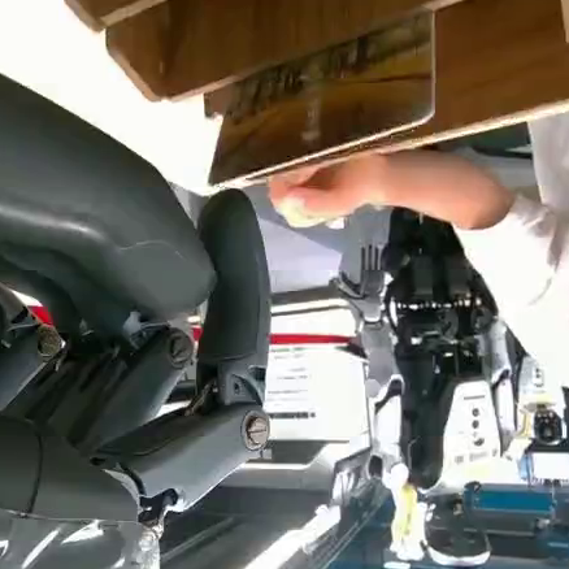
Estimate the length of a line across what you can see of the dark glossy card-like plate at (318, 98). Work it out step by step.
Real size ≈ 5.5 cm
Edge pixels: (216, 146), (434, 61)
Size in the image = √((434 − 216)² + (146 − 61)²) = 234 px
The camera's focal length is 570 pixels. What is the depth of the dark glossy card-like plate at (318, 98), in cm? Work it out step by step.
Depth = focal length × real size / size in the image = 570 × 5.5 / 234 = 13.4 cm
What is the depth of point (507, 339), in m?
2.112
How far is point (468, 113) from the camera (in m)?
0.147
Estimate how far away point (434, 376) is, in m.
1.939
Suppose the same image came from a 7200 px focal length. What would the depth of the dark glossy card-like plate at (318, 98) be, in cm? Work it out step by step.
Depth = focal length × real size / size in the image = 7200 × 5.5 / 234 = 169.2 cm
